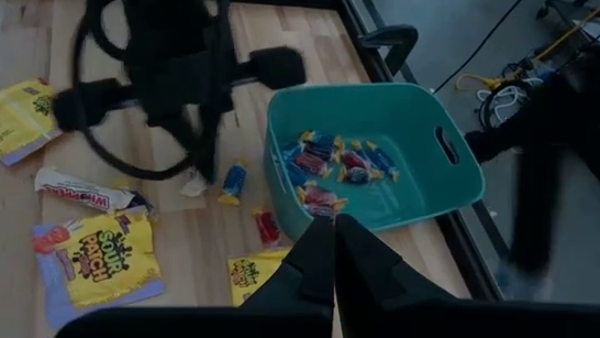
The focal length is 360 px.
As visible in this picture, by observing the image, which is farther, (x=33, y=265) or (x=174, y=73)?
(x=33, y=265)

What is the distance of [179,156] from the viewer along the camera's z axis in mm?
354

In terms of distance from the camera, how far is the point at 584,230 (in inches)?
67.58

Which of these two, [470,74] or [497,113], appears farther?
[470,74]

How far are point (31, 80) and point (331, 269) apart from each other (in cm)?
39.7

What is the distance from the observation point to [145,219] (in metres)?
0.299

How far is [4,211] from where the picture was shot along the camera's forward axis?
0.921 ft

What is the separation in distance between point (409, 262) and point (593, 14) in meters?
3.239

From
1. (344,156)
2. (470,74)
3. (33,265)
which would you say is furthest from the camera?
(470,74)

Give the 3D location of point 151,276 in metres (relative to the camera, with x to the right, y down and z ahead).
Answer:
(-0.120, 0.087, 0.284)

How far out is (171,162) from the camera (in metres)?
0.348

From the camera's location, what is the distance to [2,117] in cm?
30.7

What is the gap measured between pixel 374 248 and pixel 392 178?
346mm

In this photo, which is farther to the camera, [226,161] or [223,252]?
[226,161]

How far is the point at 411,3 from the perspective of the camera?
92.49 inches

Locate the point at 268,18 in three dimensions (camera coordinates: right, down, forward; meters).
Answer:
(-0.045, -0.213, 0.505)

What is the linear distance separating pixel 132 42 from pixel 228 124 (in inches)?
6.47

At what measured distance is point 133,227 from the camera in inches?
11.52

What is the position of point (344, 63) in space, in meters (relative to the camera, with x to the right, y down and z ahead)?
(0.062, -0.148, 0.505)

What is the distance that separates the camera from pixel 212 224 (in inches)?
12.99

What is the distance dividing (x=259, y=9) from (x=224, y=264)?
367mm

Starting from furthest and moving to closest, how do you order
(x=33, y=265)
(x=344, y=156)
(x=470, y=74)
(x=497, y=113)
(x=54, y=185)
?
(x=470, y=74)
(x=497, y=113)
(x=344, y=156)
(x=54, y=185)
(x=33, y=265)

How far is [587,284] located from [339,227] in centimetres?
196.1
